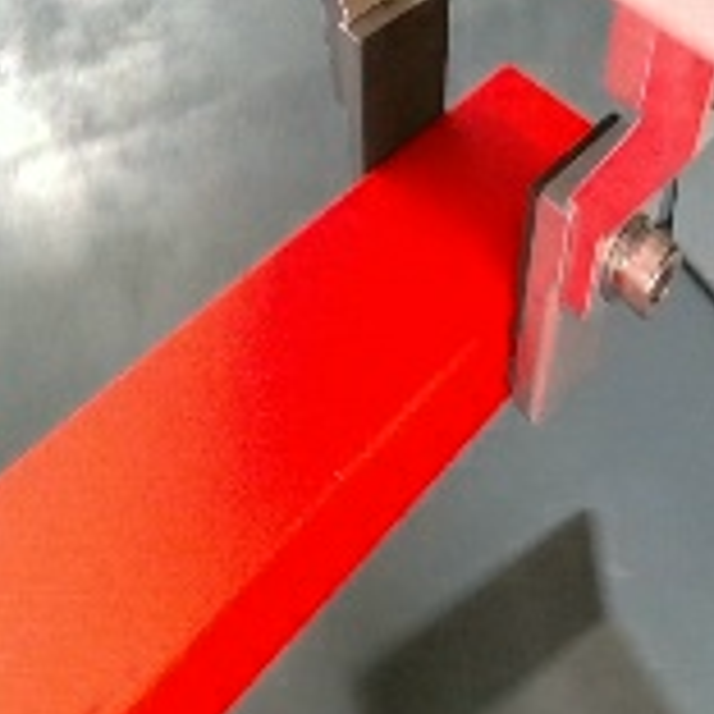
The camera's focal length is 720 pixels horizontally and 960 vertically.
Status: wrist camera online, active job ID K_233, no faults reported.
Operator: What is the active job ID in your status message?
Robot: The active job ID is K_233.
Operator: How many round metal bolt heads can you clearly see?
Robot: Just one.
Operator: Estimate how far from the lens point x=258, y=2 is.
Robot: 37 centimeters
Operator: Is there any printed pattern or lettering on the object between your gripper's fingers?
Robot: No, its visible faces are plain, with no printed pattern or lettering.
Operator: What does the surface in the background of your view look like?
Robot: It is a smooth, grey surface with a bright patch of reflected light.
